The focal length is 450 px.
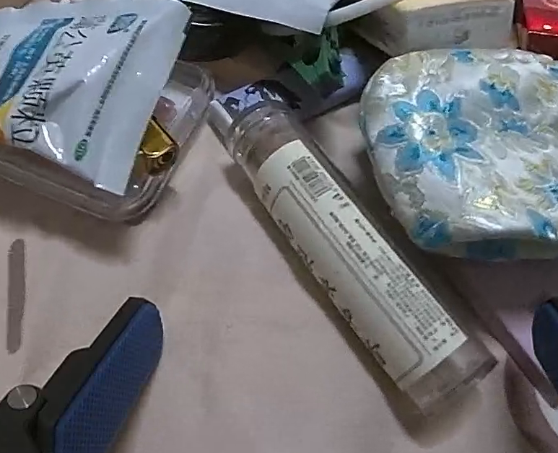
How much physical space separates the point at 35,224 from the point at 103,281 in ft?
0.106

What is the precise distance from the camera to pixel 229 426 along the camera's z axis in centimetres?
10.3

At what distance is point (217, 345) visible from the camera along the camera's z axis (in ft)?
0.377

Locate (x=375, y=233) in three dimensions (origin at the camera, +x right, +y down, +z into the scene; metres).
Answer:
(0.026, 0.002, 0.117)

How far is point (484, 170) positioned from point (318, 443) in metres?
0.082

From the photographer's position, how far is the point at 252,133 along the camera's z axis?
14.3 cm

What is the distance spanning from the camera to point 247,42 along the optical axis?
6.54 inches

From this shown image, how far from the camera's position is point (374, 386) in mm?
112

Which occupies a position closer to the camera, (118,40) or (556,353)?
(556,353)

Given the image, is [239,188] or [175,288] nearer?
[175,288]

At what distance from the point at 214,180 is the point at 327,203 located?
0.042 meters

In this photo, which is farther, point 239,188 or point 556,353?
point 239,188

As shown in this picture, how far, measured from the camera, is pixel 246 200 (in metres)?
0.142

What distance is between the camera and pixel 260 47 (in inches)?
6.73

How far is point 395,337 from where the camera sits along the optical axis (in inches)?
4.16

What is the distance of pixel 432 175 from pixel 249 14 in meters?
0.091

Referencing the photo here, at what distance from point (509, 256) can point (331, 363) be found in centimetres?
5.7

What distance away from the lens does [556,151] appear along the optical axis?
4.41 inches

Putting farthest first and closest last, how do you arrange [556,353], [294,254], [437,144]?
[294,254] > [437,144] > [556,353]

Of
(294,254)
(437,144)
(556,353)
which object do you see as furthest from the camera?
(294,254)

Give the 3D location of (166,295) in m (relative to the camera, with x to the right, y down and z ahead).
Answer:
(-0.032, 0.020, 0.121)

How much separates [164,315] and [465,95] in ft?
0.347

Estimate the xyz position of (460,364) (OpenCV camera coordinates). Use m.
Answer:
(0.043, 0.035, 0.099)
